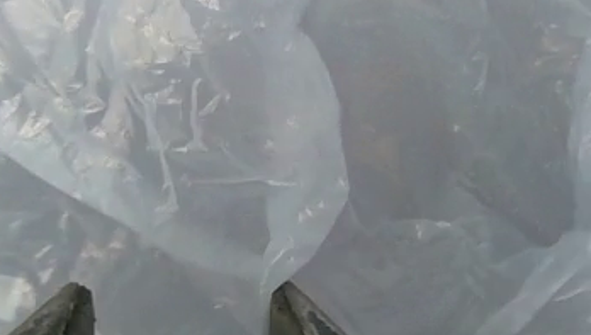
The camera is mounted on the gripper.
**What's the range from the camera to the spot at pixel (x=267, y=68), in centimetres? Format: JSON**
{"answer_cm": 17.4}

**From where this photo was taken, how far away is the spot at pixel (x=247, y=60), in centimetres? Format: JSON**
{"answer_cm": 17.4}

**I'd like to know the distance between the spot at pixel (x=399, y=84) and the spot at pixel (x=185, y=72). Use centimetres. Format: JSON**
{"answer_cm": 5.0}

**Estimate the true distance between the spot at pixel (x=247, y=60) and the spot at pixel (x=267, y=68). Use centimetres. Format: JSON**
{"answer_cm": 0.5}

